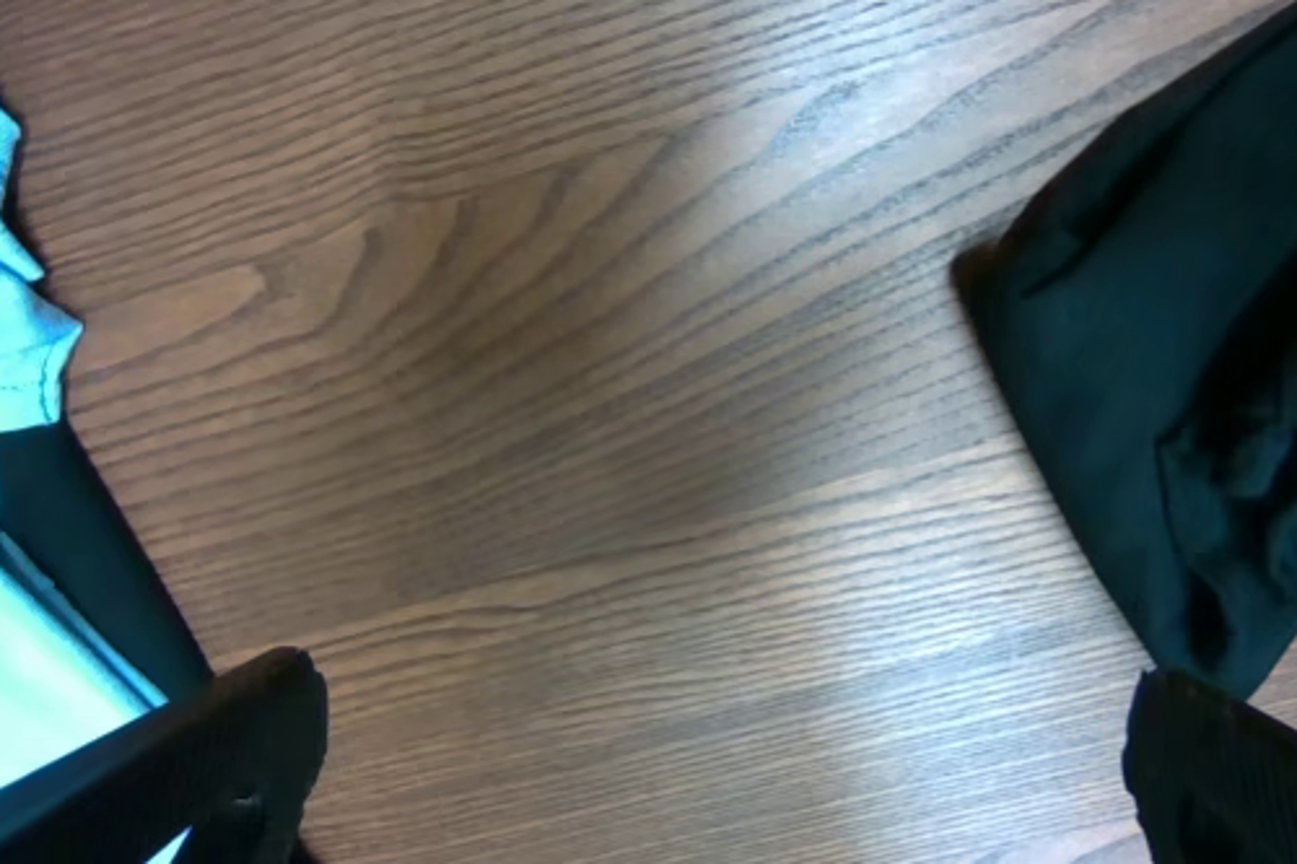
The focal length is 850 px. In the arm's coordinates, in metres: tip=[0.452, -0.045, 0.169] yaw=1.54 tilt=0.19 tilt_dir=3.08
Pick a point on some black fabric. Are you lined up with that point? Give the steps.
Black fabric: at (1261, 297)
Going straight down, the gripper lands at: (726, 361)
Error right in the picture: about 0.164 m
Error up in the picture: about 0.022 m
Picture right, in the arm's axes = (cos(yaw), sin(yaw)) = (cos(1.54), sin(1.54)) = (0.031, 1.000)
Picture up, in the arm's axes = (-sin(yaw), cos(yaw)) = (-1.000, 0.031)
Move = error right * picture right + error up * picture up = 0.164 * (0.031, 1.000) + 0.022 * (-1.000, 0.031) = (-0.017, 0.165) m
New position = tip + move = (0.452, -0.045) + (-0.017, 0.165) = (0.435, 0.120) m
Distance to move = sqrt((-0.017)^2 + 0.165^2) = 0.166 m
Lined up (within 0.02 m)? 0.166 >= 0.02, so no
